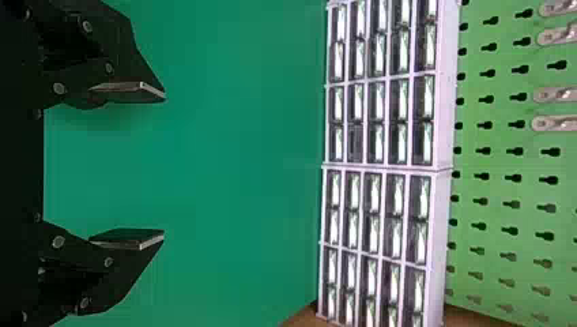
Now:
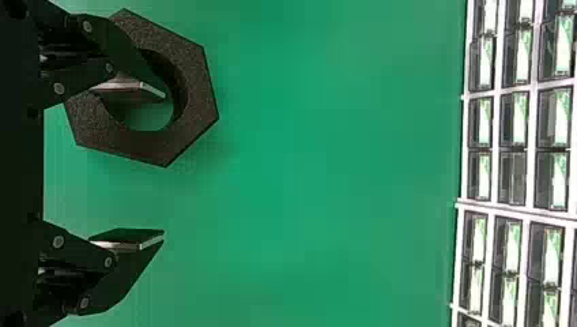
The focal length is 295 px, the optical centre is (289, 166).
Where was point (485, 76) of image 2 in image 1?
[338, 72]
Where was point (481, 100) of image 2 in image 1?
[336, 88]
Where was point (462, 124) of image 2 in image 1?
[325, 106]
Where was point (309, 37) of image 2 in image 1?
[208, 25]
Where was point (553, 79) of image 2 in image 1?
[375, 76]
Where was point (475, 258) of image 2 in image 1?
[334, 203]
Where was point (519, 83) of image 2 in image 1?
[358, 77]
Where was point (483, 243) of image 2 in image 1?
[338, 191]
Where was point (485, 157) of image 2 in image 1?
[339, 130]
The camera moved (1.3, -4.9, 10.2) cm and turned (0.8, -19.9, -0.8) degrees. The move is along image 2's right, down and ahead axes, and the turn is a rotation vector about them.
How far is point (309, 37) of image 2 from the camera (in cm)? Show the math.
Same point in image 1: (208, 25)
Lens distortion: small
Corrected for the turn = (208, 25) rotated by (-0.8, 19.9, 0.8) degrees = (314, 34)
Disparity in x = 314 - 309 = 5 px, too small to triangulate
Depth by eye ≈ 33.3 cm
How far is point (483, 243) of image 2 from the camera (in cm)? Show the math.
Same point in image 1: (338, 191)
Lens distortion: small
Corrected for the turn = (338, 191) rotated by (-0.8, 19.9, 0.8) degrees = (454, 200)
Disparity in y = 200 - 243 = -43 px
Pixels from centre = 200 - 166 = 34 px
Depth = (focal length · move down - pixels from centre · move ahead) / disparity = (295 · (-4.9) - 34 · 10.2) / (-43) = (-1445.5 - 346.8) / (-43) = -1792.3 / (-43) = 41.7 cm
